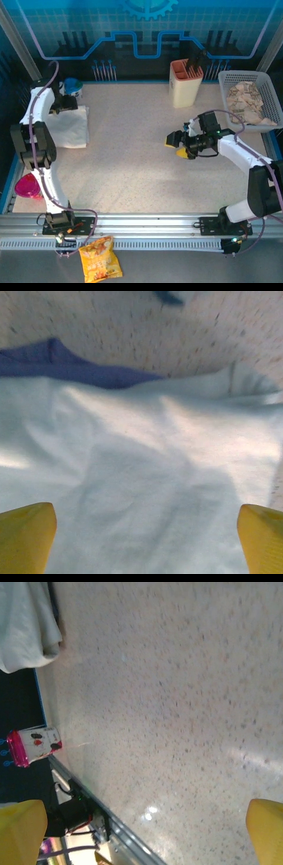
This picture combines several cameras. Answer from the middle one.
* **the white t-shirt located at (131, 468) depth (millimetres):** 146
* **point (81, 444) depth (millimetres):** 143
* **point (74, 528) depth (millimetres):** 157
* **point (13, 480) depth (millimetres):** 143
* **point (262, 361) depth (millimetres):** 196
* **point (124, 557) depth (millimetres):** 155
